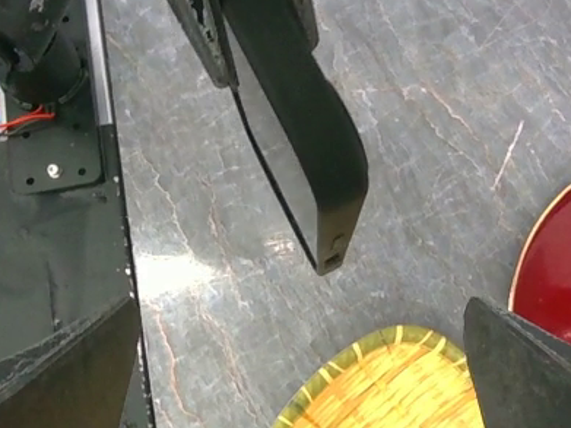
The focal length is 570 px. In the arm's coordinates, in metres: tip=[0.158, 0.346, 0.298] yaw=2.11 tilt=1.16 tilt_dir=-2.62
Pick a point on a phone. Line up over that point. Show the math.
Phone: at (297, 116)
Where the gripper would land: (289, 373)
Error right in the image ≈ -0.002 m
Error up in the image ≈ 0.029 m
Image right, in the arm's axes = (cos(yaw), sin(yaw)) = (cos(2.11), sin(2.11)) = (-0.513, 0.858)
Image up, in the arm's axes = (-sin(yaw), cos(yaw)) = (-0.858, -0.513)
Move = error right · image right + error up · image up = -0.002 · (-0.513, 0.858) + 0.029 · (-0.858, -0.513) = (-0.024, -0.017) m
Goal = tip + move = (0.158, 0.346) + (-0.024, -0.017) = (0.134, 0.329) m
Distance to move = √((-0.024)² + (-0.017)²) = 0.029 m
Already lined up (within 0.02 m)? 0.029 ≥ 0.02, so no
